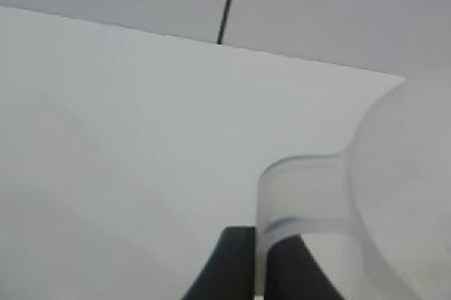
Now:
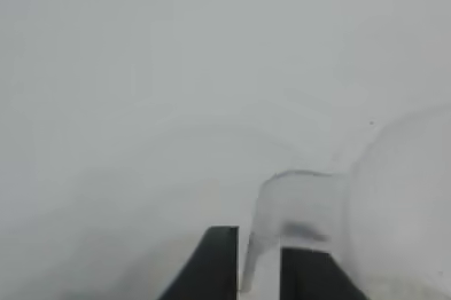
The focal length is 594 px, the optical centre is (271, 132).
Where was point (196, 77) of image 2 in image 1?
[156, 218]
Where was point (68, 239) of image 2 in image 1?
out of view
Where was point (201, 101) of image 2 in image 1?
[157, 242]
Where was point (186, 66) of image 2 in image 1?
[148, 207]
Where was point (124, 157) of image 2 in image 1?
[86, 289]
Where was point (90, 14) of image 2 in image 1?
[72, 146]
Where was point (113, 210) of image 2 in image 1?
out of view
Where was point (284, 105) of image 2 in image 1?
hidden
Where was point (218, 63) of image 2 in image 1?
[176, 207]
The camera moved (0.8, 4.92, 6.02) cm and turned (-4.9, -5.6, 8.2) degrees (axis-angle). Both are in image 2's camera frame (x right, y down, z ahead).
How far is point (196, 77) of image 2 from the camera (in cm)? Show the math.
Match in image 1: (156, 218)
Lens distortion: small
Corrected for the turn = (156, 218) rotated by (4.9, 5.6, -8.2) degrees = (225, 177)
Shift in y = 177 - 77 = 100 px
Pixels from centre = 177 - 132 = 45 px
Depth = (focal length * move down - pixels from centre * move ahead) / shift = (594 * 4.92 - 45 * 6.02) / 100 = (2922.48 - 270.9) / 100 = 2651.58 / 100 = 26.5 cm
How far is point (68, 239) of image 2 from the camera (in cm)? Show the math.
Match in image 1: out of view, so can't triangulate
Estimated depth ~ 20.8 cm
